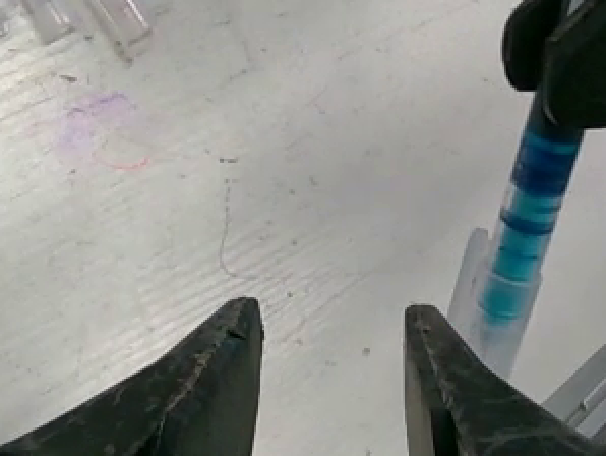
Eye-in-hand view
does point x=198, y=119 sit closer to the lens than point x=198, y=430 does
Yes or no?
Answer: no
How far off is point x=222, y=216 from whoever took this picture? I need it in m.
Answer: 0.273 m
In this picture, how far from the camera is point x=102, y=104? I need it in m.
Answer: 0.256 m
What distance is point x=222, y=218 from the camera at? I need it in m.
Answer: 0.273 m
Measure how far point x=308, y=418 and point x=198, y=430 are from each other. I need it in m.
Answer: 0.186 m
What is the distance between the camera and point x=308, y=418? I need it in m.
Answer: 0.283 m
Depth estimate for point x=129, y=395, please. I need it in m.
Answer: 0.099 m
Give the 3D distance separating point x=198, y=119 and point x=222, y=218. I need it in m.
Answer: 0.034 m
